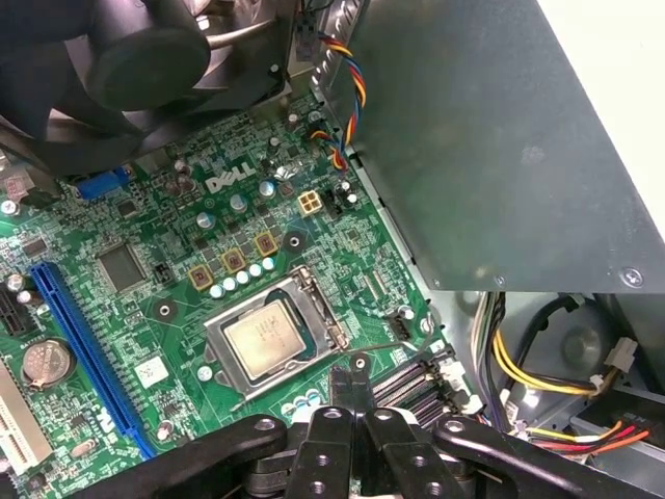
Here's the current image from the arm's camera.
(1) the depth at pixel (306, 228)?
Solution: The estimated depth of pixel (306, 228) from the camera is 22.5 cm.
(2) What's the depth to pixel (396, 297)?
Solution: The estimated depth of pixel (396, 297) from the camera is 23.1 cm.
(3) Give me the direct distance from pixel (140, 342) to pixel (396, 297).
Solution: The distance from pixel (140, 342) to pixel (396, 297) is 13.6 cm.
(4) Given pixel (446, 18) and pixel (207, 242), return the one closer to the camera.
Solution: Looking at pixel (446, 18) and pixel (207, 242), the camera sits closer to pixel (446, 18).
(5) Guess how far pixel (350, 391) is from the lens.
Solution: Pixel (350, 391) sits 14.6 cm from the camera.
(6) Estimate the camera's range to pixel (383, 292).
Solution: Pixel (383, 292) is at a depth of 23.0 cm.
